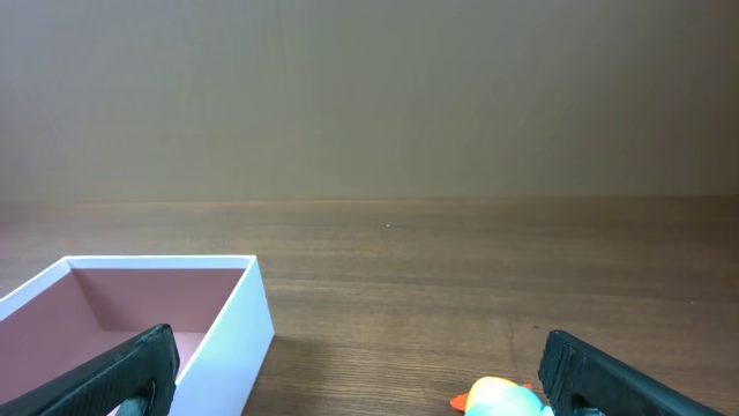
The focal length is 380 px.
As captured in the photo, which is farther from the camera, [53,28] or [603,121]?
[53,28]

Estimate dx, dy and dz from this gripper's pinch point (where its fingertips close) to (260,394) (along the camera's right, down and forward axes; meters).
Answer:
(-0.086, 0.118, 0.208)

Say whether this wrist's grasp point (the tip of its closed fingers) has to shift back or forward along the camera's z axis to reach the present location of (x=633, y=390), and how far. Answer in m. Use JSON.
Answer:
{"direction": "back", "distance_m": 0.030}

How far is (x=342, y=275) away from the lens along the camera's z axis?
1.464 feet

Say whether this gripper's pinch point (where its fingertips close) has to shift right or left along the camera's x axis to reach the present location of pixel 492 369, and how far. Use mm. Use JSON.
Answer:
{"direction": "right", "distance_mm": 106}

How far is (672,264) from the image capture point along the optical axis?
42.2 cm

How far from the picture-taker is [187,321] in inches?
14.25

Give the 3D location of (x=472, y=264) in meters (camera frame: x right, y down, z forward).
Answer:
(0.128, 0.069, 0.450)

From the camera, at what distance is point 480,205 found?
59.1 centimetres

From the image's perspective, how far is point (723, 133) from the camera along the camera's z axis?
0.52m

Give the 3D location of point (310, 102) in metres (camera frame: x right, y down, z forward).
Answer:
(-0.086, -0.161, 0.577)

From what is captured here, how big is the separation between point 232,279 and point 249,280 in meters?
0.03

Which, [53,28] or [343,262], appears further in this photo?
[53,28]

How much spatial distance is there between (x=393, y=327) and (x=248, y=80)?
42.8 cm

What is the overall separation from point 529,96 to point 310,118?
0.33 m

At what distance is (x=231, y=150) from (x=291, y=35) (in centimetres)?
21.6

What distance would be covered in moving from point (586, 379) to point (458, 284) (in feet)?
1.14

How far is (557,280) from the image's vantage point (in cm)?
41.0

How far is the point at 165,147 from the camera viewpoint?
25.35 inches

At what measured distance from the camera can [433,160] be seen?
1.949ft

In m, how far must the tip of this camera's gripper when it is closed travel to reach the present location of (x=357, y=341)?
0.27

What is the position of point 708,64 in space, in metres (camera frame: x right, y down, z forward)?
(0.447, -0.186, 0.485)

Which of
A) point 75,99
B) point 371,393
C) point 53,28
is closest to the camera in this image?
point 371,393

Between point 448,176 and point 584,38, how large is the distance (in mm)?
259

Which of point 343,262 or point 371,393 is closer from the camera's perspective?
point 371,393

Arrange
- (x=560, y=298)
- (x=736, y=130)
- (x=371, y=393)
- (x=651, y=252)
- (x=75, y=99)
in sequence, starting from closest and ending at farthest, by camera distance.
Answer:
(x=371, y=393) < (x=560, y=298) < (x=651, y=252) < (x=736, y=130) < (x=75, y=99)

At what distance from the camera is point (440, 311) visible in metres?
0.38
